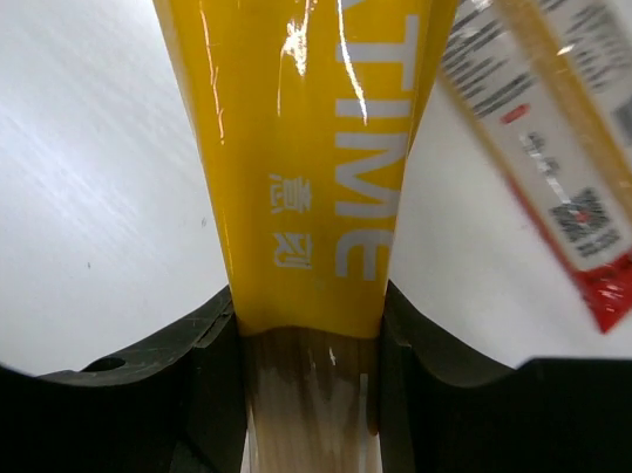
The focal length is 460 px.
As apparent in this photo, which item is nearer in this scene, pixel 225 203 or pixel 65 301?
pixel 225 203

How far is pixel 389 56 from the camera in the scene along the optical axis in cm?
7.5

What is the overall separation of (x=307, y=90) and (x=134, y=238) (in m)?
0.206

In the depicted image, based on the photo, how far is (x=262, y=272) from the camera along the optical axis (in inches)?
3.82

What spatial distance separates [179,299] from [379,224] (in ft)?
0.654

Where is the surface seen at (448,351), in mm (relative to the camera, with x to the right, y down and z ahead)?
(24, 21, 83)

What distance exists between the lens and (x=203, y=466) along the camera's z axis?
3.23 inches

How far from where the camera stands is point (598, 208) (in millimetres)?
229

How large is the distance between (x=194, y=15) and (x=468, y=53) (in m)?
0.177

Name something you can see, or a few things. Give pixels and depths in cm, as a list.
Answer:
- red pack (588, 166): 22.4 cm
- bag (300, 120): 8.1 cm

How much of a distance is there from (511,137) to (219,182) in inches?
7.23

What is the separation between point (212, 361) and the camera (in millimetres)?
87

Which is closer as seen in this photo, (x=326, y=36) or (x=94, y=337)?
(x=326, y=36)

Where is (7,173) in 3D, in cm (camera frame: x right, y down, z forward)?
(-16.5, -3.4, 25.0)

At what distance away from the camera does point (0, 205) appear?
0.253m

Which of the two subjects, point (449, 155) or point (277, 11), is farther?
point (449, 155)

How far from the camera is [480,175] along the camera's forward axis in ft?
0.817

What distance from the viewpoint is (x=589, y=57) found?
21.2 centimetres
